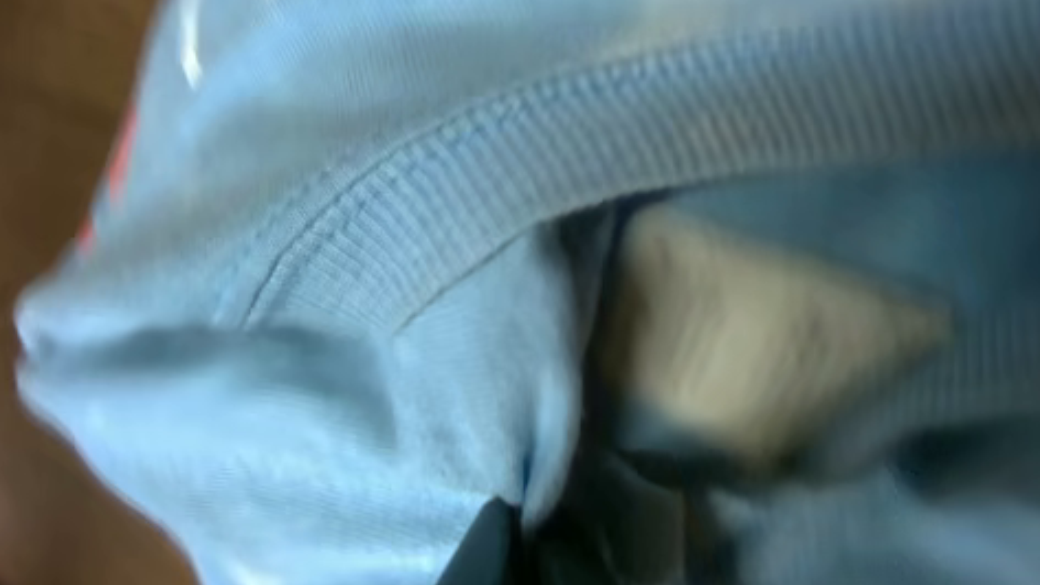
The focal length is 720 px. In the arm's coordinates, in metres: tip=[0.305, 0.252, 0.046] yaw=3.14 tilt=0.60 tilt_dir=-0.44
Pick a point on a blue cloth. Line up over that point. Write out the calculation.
Blue cloth: pixel (915, 64)
Spot straight below the gripper: (572, 499)
Offset right in the picture ≈ 0.038 m
Offset up in the picture ≈ 0.062 m
Picture right, in the arm's axes = (cos(yaw), sin(yaw)) = (cos(3.14), sin(3.14)) = (-1.000, 0.002)
Picture up, in the arm's axes = (-sin(yaw), cos(yaw)) = (-0.002, -1.000)
Move = offset right × picture right + offset up × picture up = 0.038 × (-1.000, 0.002) + 0.062 × (-0.002, -1.000) = (-0.038, -0.062) m
Goal = tip + move = (0.305, 0.252) + (-0.038, -0.062) = (0.267, 0.190) m
Length of the move = √((-0.038)² + (-0.062)²) = 0.073 m
Lined up already (within 0.02 m)? 0.073 ≥ 0.02, so no
